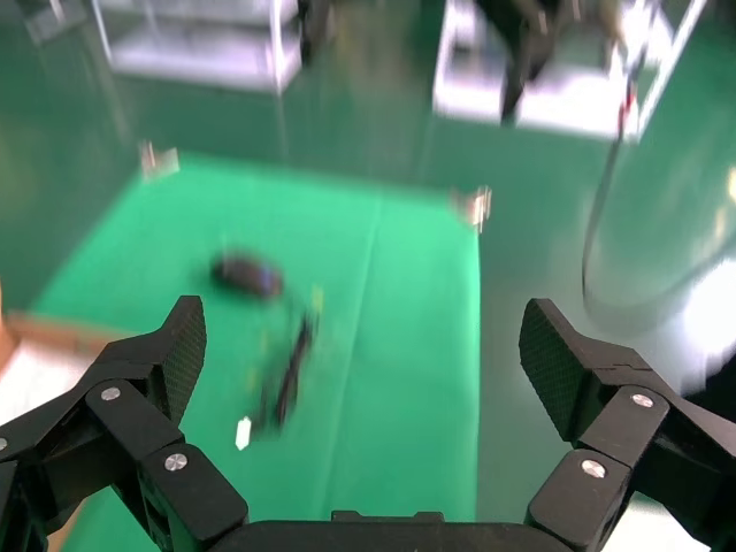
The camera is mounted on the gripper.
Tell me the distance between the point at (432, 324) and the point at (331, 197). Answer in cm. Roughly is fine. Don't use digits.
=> Twenty-five centimetres.
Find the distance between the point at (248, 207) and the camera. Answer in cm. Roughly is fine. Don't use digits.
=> Sixty-eight centimetres.
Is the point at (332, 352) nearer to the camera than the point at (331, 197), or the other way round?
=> The point at (332, 352).
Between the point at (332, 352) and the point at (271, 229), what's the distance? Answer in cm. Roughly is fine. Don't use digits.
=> Twenty-one centimetres.
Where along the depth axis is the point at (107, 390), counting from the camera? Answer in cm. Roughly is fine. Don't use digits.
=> Ten centimetres.
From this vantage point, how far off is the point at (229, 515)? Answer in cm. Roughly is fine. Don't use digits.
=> Seven centimetres.
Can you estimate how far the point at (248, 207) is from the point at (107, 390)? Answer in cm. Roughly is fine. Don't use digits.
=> Sixty centimetres.
